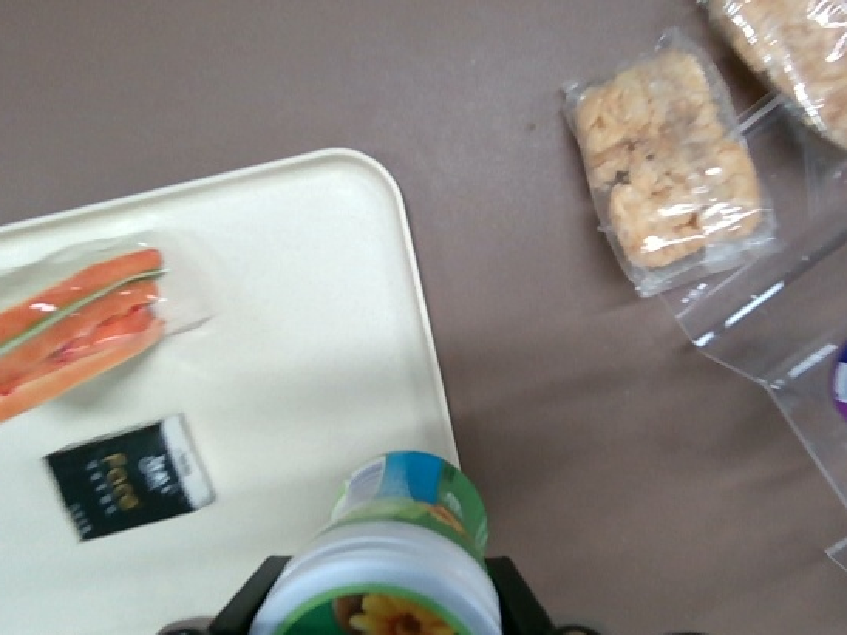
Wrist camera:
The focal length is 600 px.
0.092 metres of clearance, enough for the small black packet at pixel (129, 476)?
yes

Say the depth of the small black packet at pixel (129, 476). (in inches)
Somewhere near 12.8 inches.

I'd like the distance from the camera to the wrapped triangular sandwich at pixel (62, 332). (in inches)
Looks like 10.8 inches.

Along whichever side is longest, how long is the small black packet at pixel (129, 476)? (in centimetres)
That's around 7.5 centimetres.

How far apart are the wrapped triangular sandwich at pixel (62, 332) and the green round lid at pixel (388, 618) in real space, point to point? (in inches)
The distance is about 9.3 inches.

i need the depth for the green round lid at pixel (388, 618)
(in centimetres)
Approximately 11.6 centimetres.

